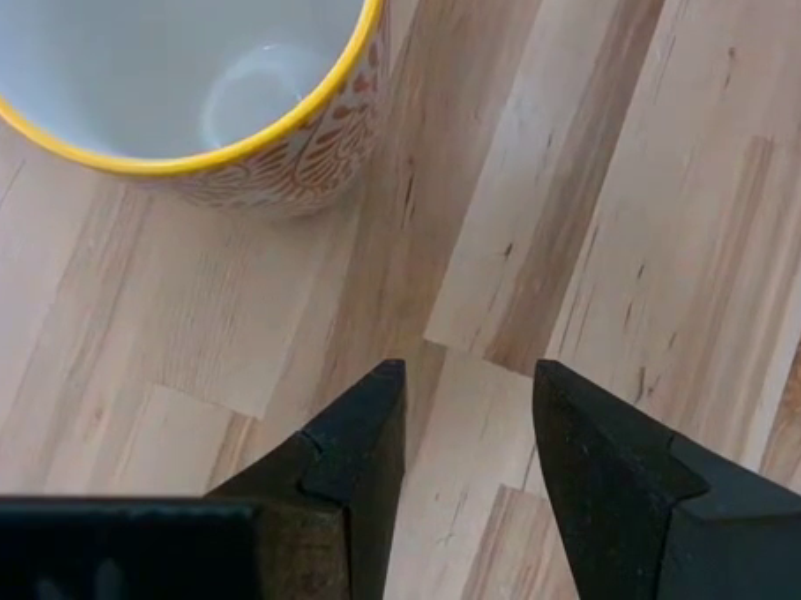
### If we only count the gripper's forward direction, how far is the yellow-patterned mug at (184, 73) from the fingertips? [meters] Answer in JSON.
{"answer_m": 0.115}

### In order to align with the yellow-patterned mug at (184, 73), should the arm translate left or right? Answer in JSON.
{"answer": "left"}

